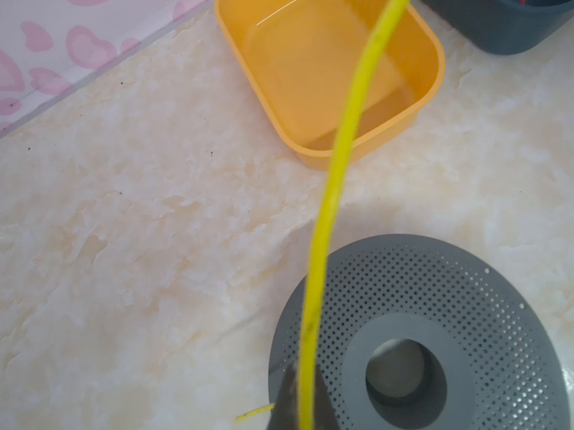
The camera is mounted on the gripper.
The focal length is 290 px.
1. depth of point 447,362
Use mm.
Close to 192 millimeters.
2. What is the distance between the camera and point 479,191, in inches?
Its depth is about 10.8 inches.
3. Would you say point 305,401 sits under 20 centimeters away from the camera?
yes
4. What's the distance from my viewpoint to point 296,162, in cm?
About 32.4 centimeters from the camera.
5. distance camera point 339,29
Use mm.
The camera is 347 millimeters from point 339,29.
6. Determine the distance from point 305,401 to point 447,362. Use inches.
It's about 6.6 inches.
